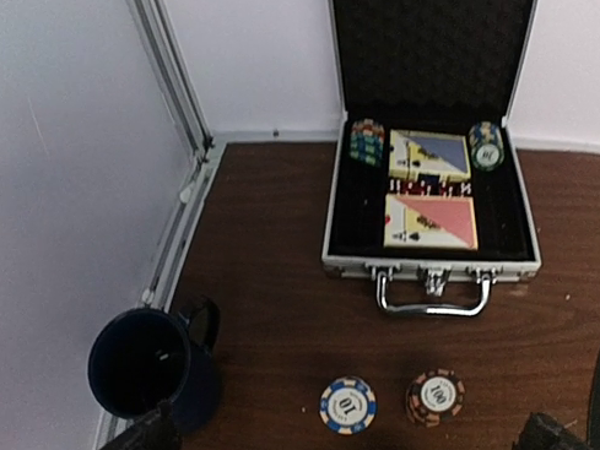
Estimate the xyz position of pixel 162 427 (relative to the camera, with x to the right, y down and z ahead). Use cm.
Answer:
(-3.5, 5.0, 9.1)

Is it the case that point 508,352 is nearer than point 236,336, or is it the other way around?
point 508,352

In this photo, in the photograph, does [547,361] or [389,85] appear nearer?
[547,361]

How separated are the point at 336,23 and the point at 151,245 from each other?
0.341m

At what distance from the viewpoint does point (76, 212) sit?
367mm

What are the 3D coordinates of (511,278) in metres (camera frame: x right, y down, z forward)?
(0.201, 0.052, 0.358)

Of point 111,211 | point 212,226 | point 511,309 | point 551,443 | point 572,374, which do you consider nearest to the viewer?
point 551,443

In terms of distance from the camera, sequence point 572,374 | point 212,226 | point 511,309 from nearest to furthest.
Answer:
point 572,374
point 511,309
point 212,226

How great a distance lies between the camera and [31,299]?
0.307 metres

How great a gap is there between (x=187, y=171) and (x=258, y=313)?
0.908 feet

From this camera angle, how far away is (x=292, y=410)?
0.326 m

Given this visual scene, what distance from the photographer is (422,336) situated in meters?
0.347

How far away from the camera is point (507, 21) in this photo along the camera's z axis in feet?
1.111

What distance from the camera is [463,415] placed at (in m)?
0.297

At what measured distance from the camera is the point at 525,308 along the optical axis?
343 mm

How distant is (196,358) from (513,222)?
32.6 centimetres

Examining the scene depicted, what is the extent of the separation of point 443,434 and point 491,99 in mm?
365

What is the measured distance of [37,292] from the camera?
31.5 centimetres

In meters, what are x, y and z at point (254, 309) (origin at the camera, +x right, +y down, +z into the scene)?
(-0.044, 0.081, 0.391)

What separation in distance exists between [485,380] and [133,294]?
0.389 meters

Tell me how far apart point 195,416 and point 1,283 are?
0.190 m

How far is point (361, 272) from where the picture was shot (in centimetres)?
38.2

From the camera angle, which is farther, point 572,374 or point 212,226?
point 212,226
